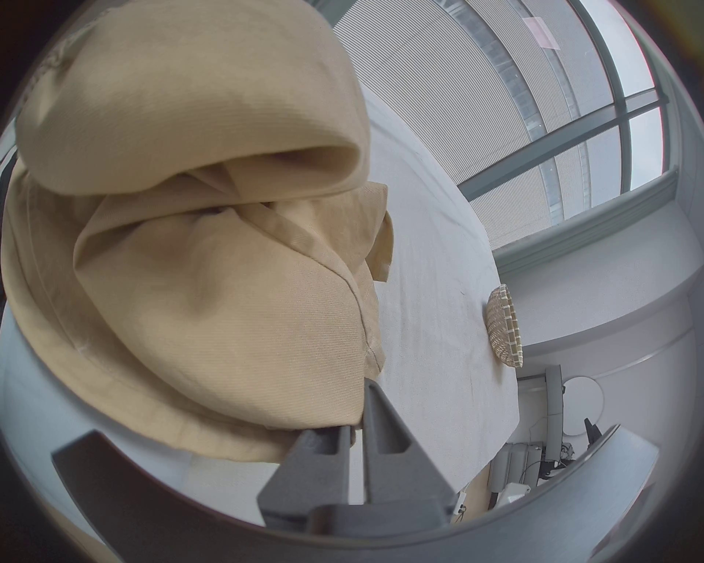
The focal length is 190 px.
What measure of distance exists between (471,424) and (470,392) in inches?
2.83

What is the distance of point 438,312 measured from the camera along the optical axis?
12.53 inches

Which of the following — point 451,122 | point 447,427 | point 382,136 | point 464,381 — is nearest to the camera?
point 447,427

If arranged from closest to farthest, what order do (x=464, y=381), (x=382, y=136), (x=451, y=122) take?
(x=464, y=381), (x=382, y=136), (x=451, y=122)

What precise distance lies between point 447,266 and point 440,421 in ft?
1.044

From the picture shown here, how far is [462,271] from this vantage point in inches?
18.68

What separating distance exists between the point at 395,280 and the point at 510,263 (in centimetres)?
191.9

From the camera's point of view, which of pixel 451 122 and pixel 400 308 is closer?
pixel 400 308

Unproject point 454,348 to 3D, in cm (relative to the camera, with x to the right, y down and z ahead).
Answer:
(19.6, 12.7, 32.2)

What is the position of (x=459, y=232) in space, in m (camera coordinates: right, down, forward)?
(0.375, -0.170, 0.594)

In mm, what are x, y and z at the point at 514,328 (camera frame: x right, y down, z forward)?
(623, 177, 570)

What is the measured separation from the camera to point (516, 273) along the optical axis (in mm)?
1510

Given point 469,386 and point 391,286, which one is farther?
point 469,386

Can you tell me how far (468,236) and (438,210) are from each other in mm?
295

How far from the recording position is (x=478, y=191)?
1.120m

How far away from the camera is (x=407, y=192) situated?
0.395 m

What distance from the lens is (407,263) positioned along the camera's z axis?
11.64 inches

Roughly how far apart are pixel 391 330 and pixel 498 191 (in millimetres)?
1527

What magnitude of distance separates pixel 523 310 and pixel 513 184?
1.155 m

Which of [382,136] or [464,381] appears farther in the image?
[382,136]

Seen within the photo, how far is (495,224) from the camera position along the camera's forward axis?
1.330m

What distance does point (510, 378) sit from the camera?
600 mm

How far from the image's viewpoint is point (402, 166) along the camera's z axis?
1.436 ft
